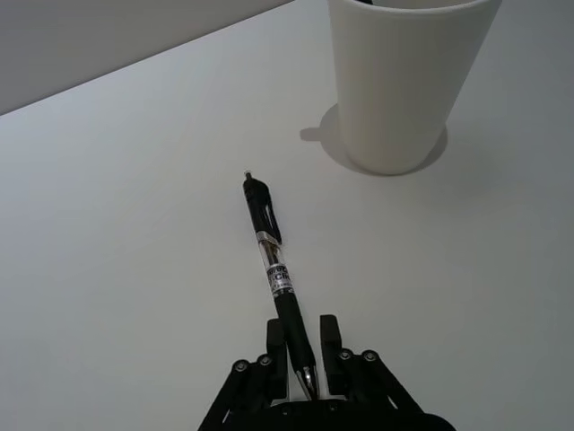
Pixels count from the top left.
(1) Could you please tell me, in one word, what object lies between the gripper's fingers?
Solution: Pen
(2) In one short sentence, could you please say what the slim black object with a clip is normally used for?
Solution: It is normally used for writing.
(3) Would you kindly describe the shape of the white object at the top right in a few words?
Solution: A tapered cylinder, narrower at the base
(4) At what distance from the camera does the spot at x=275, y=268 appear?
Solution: around 19.9 cm
